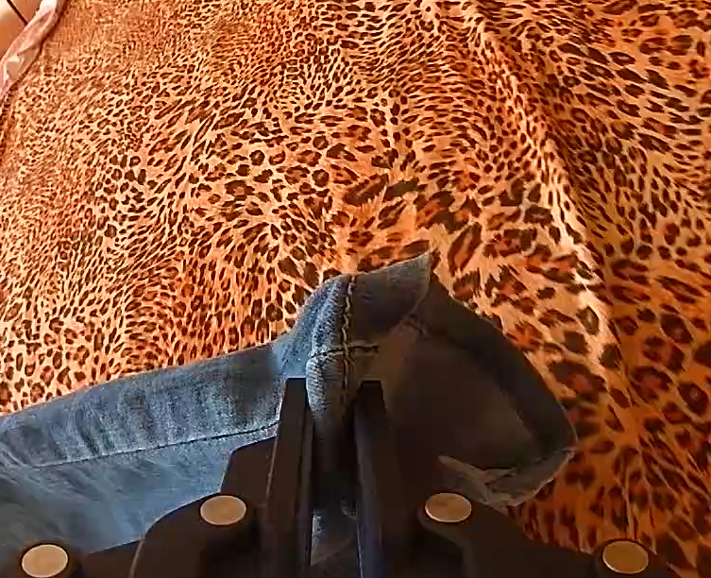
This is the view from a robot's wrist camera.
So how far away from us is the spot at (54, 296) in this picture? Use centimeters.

47.0

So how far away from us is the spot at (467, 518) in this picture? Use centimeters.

7.6

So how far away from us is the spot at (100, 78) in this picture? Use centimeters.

67.2

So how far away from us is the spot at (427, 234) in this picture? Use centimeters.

35.1

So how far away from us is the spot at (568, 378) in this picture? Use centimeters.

27.1

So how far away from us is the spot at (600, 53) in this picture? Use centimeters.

36.8

